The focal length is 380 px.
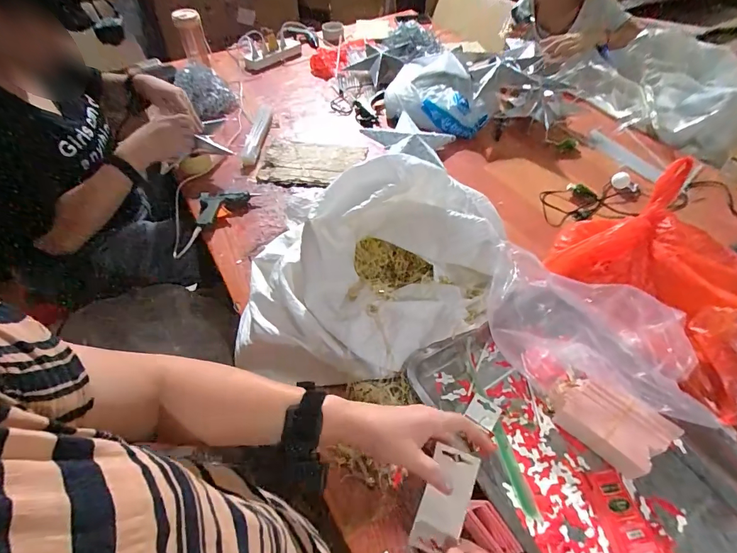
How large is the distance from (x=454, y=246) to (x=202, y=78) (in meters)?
1.033

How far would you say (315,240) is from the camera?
1.928 feet

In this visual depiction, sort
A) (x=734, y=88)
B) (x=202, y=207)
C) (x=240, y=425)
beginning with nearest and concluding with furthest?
(x=240, y=425)
(x=202, y=207)
(x=734, y=88)

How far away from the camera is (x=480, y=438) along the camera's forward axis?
0.404 m

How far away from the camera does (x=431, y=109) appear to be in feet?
3.403

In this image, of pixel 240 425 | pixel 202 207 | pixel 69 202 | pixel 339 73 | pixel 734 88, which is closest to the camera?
pixel 240 425

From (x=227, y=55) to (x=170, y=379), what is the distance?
1.500 meters

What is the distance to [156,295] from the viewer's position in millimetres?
1004

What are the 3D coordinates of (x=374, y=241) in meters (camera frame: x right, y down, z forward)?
(0.011, -0.067, 0.730)

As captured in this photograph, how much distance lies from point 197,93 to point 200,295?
0.656 metres

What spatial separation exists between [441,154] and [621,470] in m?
0.787

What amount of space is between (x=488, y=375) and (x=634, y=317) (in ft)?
0.781

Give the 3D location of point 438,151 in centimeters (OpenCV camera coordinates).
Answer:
(18.7, -33.4, 101.3)

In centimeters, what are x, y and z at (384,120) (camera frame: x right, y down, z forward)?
(4.5, -44.0, 107.6)

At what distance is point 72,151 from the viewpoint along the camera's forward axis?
0.810 metres

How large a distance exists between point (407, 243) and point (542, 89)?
2.348 feet

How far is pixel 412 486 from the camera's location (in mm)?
524

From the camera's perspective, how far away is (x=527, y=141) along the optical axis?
1025 millimetres

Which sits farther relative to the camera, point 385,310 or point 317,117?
point 317,117

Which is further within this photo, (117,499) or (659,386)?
(659,386)

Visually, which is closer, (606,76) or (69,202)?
(69,202)

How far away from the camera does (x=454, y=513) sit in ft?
1.244

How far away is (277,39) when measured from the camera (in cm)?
141.3
